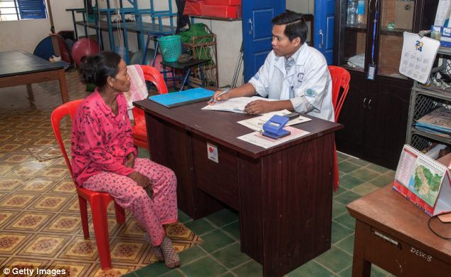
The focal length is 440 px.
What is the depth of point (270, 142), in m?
2.154
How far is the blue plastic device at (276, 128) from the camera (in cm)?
215.6
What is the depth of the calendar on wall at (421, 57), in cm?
304.3
